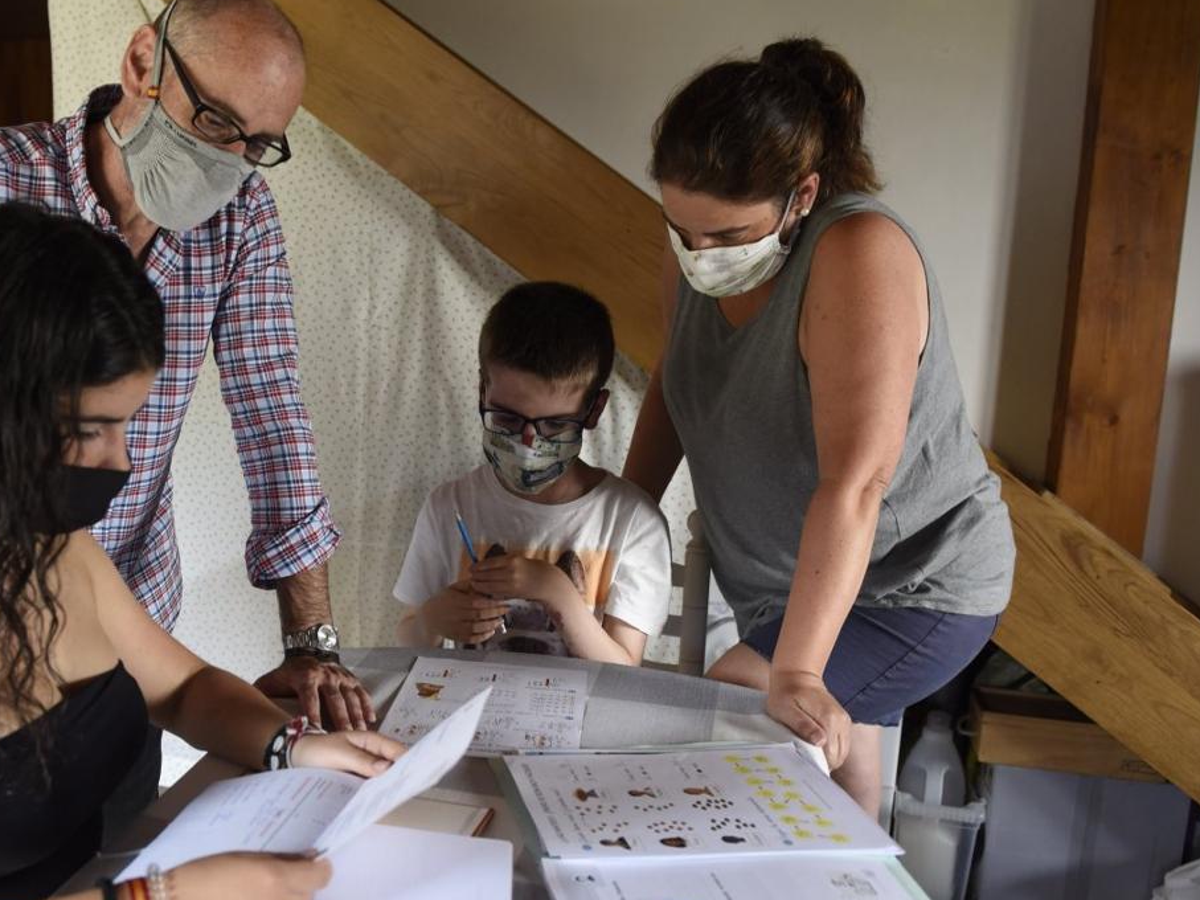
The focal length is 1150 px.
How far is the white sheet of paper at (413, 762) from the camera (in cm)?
79.3
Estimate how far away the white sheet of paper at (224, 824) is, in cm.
89.6
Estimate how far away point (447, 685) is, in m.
1.261
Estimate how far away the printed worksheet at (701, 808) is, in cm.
98.7
